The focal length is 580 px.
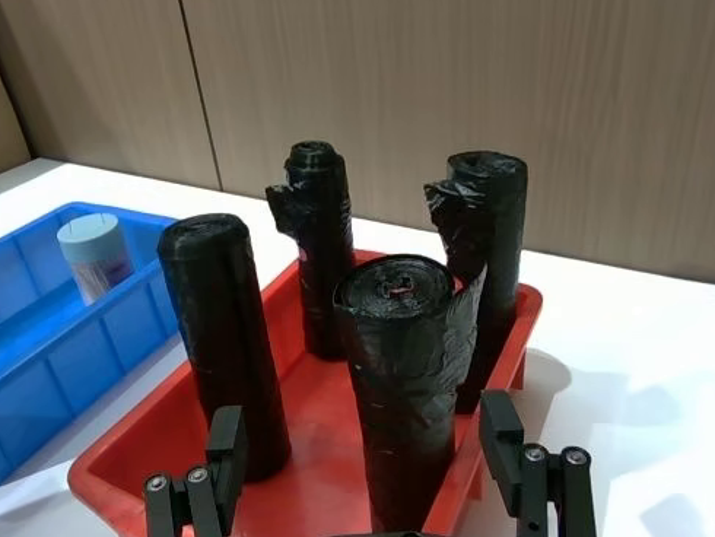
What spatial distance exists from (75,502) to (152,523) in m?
0.273

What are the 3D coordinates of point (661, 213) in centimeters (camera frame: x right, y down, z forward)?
(25.1, -4.5, 47.4)

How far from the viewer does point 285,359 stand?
1.374 feet

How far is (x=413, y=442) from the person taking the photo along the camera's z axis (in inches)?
9.78

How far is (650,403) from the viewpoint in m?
0.380

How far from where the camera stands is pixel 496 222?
1.027 feet

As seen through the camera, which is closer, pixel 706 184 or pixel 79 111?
pixel 706 184

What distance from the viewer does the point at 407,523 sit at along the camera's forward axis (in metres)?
0.279

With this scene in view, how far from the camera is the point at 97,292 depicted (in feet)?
1.584

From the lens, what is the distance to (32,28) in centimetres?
74.5

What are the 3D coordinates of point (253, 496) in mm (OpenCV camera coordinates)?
(-61, 134, 343)

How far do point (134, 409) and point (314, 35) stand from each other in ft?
1.284

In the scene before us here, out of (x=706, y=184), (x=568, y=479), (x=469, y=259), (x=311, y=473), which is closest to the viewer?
(x=568, y=479)

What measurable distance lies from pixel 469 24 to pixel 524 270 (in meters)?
0.222

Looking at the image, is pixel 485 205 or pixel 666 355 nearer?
pixel 485 205

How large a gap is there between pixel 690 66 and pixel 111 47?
2.069ft

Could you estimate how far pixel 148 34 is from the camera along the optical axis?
0.652 m

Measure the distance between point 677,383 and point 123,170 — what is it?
72.2cm

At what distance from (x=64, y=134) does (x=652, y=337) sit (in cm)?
80.6

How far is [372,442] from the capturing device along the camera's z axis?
261mm

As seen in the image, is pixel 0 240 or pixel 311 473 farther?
pixel 0 240

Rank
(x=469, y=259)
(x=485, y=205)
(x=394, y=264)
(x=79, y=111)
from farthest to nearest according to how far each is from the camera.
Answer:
1. (x=79, y=111)
2. (x=469, y=259)
3. (x=485, y=205)
4. (x=394, y=264)

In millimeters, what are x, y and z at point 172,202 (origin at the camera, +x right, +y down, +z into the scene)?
(-232, -84, 714)
